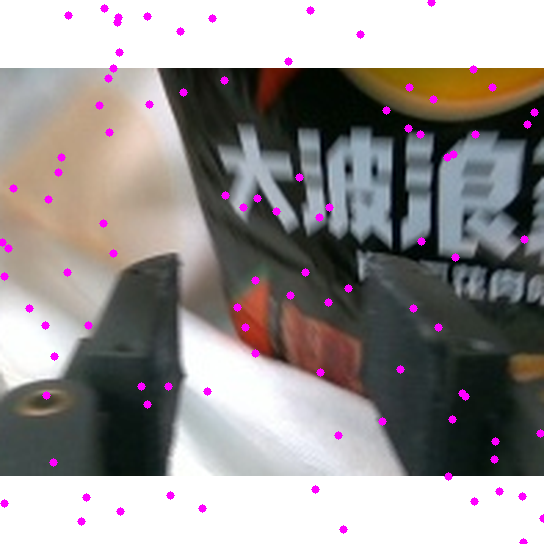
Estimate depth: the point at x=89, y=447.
The point at x=89, y=447 sits about 61 millimetres away.
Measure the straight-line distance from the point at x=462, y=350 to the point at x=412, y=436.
Best guess: 16 millimetres.
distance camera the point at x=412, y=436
Somewhere near 83 millimetres.
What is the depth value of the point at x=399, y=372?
The depth is 88 millimetres.
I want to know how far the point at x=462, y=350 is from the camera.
It's about 74 millimetres away.
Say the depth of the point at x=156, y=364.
76 millimetres.
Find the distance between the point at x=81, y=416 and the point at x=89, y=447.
Roughly 5 millimetres in a straight line.
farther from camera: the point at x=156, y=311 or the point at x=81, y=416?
The point at x=156, y=311 lies farther out.
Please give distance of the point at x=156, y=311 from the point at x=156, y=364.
The distance is about 12 millimetres.
